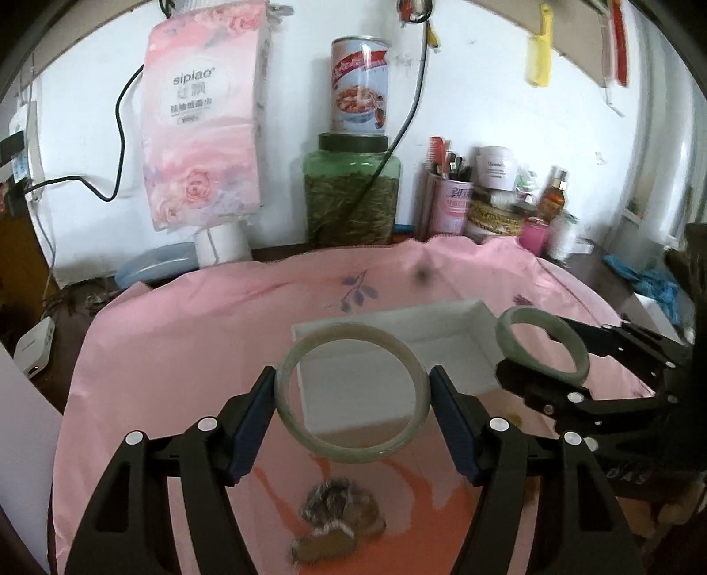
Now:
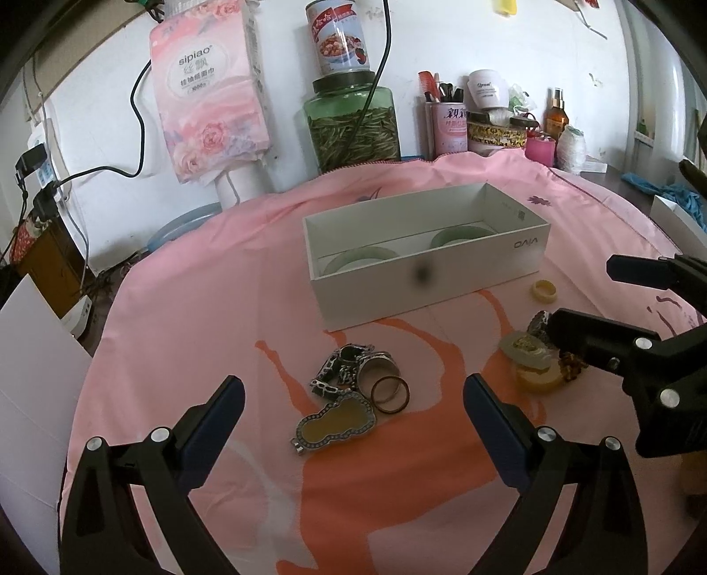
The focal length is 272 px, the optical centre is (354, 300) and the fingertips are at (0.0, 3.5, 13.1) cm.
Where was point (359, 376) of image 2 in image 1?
[344, 513]
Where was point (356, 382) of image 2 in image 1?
[342, 516]
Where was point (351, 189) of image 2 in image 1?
[339, 275]
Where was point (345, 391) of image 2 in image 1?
[332, 520]
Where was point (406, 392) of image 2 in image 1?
[383, 524]
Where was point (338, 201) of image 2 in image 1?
[323, 284]
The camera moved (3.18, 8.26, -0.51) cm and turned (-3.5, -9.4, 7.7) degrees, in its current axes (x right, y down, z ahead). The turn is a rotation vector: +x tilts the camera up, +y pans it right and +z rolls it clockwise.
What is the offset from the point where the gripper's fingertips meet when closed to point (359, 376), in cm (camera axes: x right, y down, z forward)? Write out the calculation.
Same point in image 1: (344, 513)
Lens distortion: too large to triangulate
Estimated depth ≈ 14.8 cm
Right of the camera ≈ 0.3 cm
Down from the camera ≈ 4.3 cm
From the fingertips = (right, down, depth) − fingertips = (0.3, 4.3, 14.8) − (0.0, 3.5, 13.1) = (0.3, 0.8, 1.7) cm
Would closing now pinch that exact spot? maybe
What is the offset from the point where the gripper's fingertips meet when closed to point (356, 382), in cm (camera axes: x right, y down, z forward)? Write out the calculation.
Same point in image 1: (342, 516)
Lens distortion: too large to triangulate
Estimated depth ≈ 14.7 cm
Right of the camera ≈ 0.1 cm
Down from the camera ≈ 4.6 cm
From the fingertips = (right, down, depth) − fingertips = (0.1, 4.6, 14.7) − (0.0, 3.5, 13.1) = (0.1, 1.1, 1.6) cm
Would closing now pinch that exact spot? maybe
